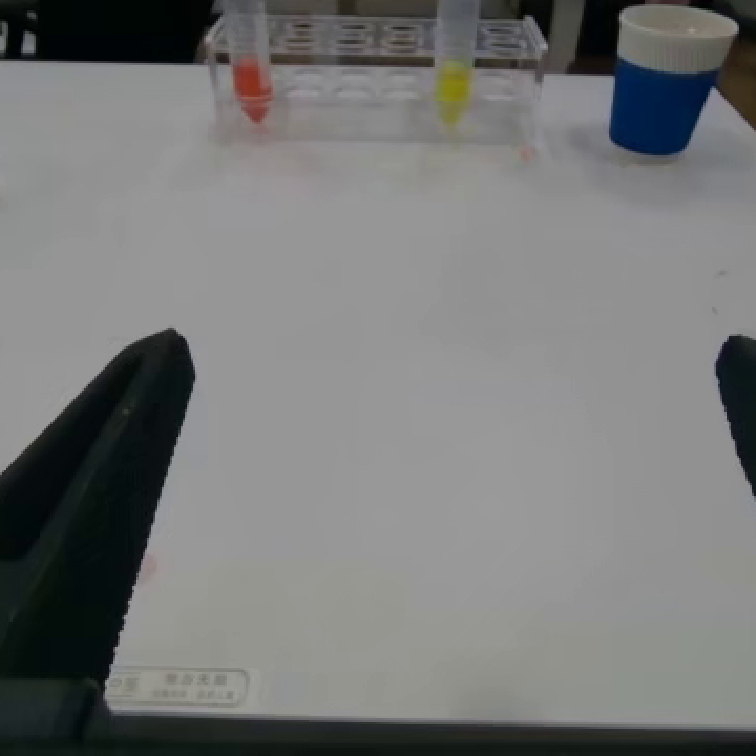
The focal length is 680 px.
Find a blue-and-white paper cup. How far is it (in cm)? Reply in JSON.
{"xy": [677, 38], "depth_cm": 43.8}
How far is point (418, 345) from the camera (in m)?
0.347
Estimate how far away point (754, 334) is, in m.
0.358
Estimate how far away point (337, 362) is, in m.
0.336
